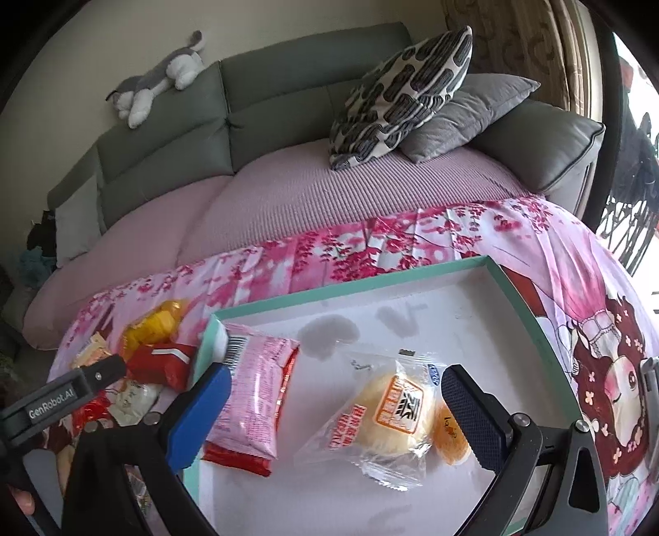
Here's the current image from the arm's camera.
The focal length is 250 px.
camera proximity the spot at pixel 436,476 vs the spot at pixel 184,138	the spot at pixel 436,476
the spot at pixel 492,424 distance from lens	63 millimeters
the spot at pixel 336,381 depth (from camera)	199 millimeters
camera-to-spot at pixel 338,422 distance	126 millimeters
